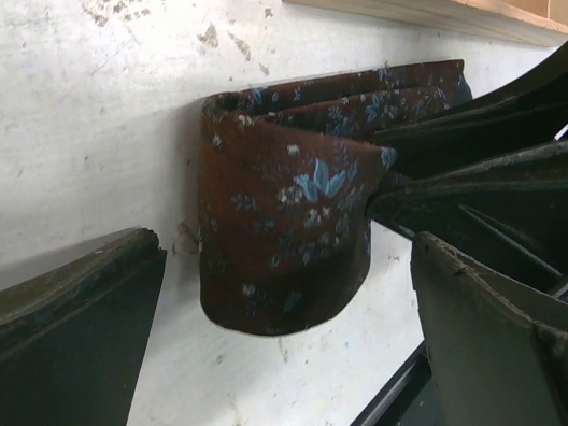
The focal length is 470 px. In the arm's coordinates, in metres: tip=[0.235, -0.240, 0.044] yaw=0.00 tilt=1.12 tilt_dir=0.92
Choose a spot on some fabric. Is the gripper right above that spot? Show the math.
Fabric: at (293, 167)
Spot straight below the gripper: (282, 239)
Gap right in the image ≈ -0.001 m
Gap up in the image ≈ 0.024 m
Image right, in the arm's axes = (cos(yaw), sin(yaw)) = (cos(0.00), sin(0.00)) = (1.000, 0.000)
Image up, in the arm's axes = (-sin(yaw), cos(yaw)) = (0.000, 1.000)
Move = gap right * image right + gap up * image up = -0.001 * (1.000, 0.000) + 0.024 * (0.000, 1.000) = (-0.001, 0.024) m
Target = tip + move = (0.235, -0.240) + (-0.001, 0.024) = (0.234, -0.216) m
Length of the move = sqrt((-0.001)^2 + 0.024^2) = 0.024 m
Lined up (within 0.02 m)? 0.024 >= 0.02, so no
